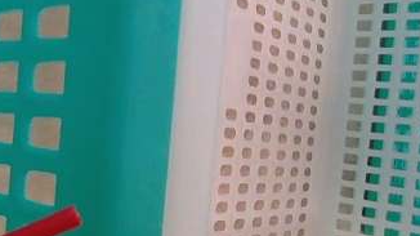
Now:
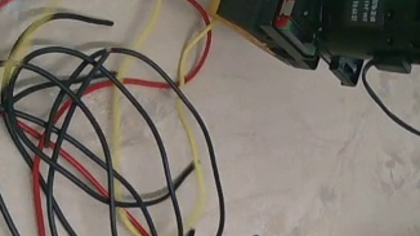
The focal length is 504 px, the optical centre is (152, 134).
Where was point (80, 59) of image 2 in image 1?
out of view
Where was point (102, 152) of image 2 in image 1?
out of view
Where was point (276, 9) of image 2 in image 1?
out of view
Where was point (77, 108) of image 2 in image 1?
out of view
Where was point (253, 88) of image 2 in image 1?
out of view
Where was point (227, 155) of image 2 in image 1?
out of view
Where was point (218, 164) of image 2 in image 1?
out of view
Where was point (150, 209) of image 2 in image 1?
out of view
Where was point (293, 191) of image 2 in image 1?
out of view
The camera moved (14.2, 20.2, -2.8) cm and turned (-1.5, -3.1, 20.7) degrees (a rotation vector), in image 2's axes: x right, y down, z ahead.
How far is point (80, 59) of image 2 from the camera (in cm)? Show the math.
In image 1: out of view, so can't triangulate
Depth ≈ 29.8 cm
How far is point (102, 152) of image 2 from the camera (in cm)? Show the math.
In image 1: out of view, so can't triangulate
Depth ≈ 29.9 cm
